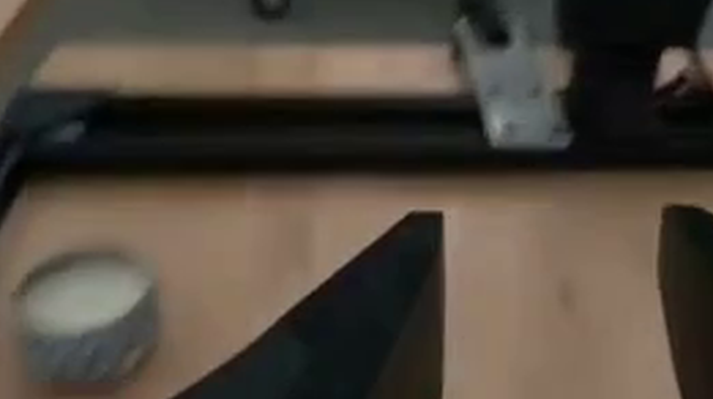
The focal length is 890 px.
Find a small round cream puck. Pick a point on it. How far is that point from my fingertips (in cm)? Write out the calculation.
Where the fingertips would meet: pixel (553, 249), depth ≈ 11.0 cm
Small round cream puck: pixel (86, 293), depth ≈ 43.7 cm
Ahead = object depth - fingertip depth = 43.7 - 11.0 = 32.7 cm
Right of the fingertips ≈ -20.1 cm
Down from the fingertips ≈ 8.0 cm
Total distance = sqrt(ahead^2 + right^2 + down^2) = sqrt(32.7^2 + (-20.1)^2 + 8.0^2) = 39.2 cm
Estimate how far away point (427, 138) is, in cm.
61.6
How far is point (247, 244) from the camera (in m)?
0.529
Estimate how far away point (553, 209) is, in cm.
58.0
